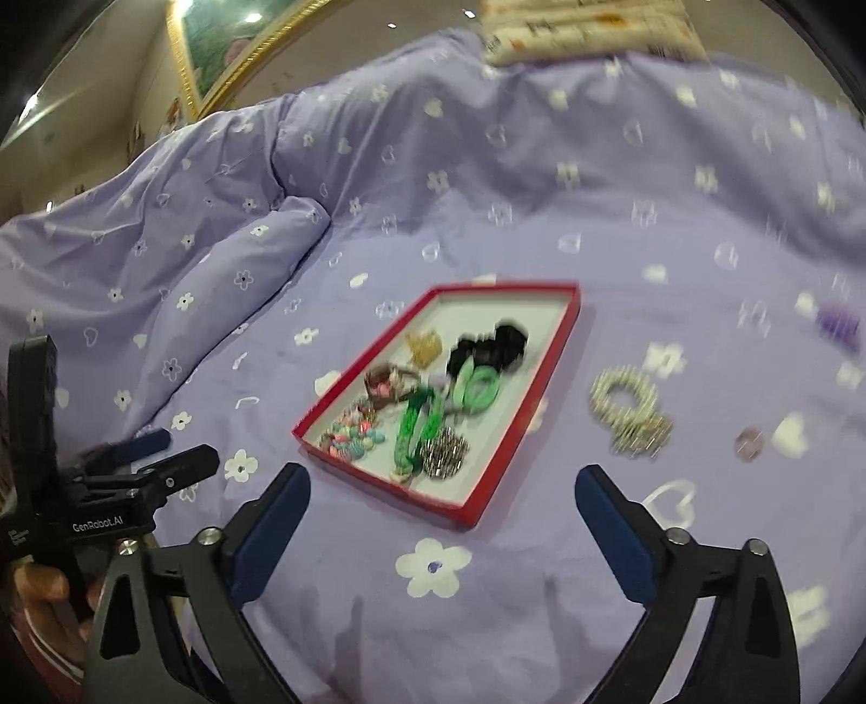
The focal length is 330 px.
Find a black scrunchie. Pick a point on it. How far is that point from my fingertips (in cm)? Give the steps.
Where the fingertips would meet: pixel (442, 463), depth ≈ 12.9 cm
Black scrunchie: pixel (500, 350), depth ≈ 30.9 cm
Ahead = object depth - fingertip depth = 30.9 - 12.9 = 18.0 cm
Right of the fingertips ≈ 5.7 cm
Down from the fingertips ≈ -5.7 cm
Straight-line distance = √(ahead² + right² + down²) = √(18.0² + 5.7² + (-5.7)²) = 19.7 cm
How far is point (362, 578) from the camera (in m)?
0.169
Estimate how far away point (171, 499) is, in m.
0.310
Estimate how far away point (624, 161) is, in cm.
40.4
